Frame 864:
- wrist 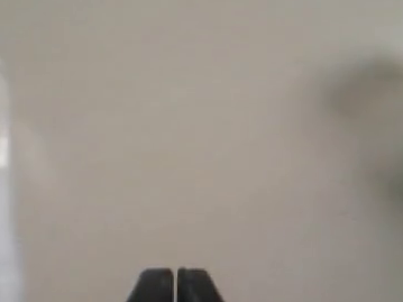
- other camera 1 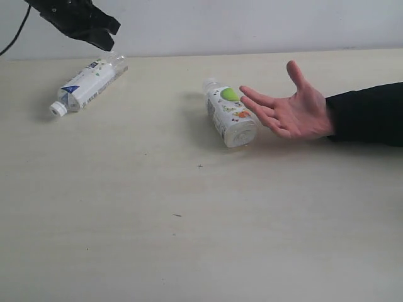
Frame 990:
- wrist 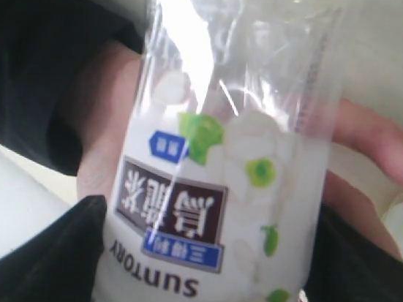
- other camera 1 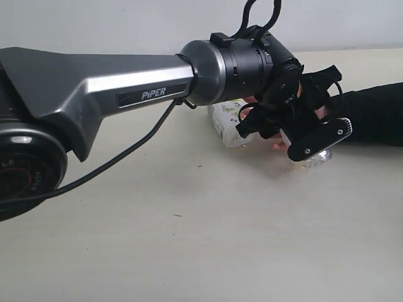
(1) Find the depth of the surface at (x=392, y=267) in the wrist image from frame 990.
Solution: 76 mm
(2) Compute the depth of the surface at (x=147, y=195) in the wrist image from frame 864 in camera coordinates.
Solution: 281 mm
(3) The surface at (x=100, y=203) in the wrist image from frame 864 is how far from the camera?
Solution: 277 mm
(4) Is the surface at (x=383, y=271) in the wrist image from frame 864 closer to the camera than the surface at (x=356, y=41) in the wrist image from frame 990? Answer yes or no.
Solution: No
